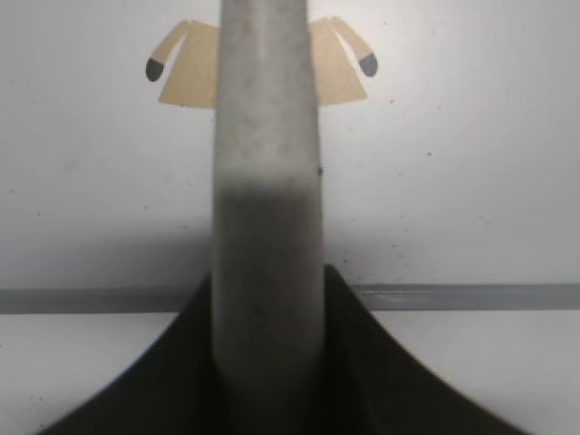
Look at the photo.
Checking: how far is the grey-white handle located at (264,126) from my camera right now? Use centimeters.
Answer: I'd say 8.7 cm.
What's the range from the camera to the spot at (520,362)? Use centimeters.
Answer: Close to 16.4 cm.
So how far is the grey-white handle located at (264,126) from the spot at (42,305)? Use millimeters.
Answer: Close to 114 mm.
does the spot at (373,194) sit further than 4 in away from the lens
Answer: yep
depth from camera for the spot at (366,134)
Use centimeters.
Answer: Close to 15.0 cm.
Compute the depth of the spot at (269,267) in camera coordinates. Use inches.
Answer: Looks like 3.4 in.
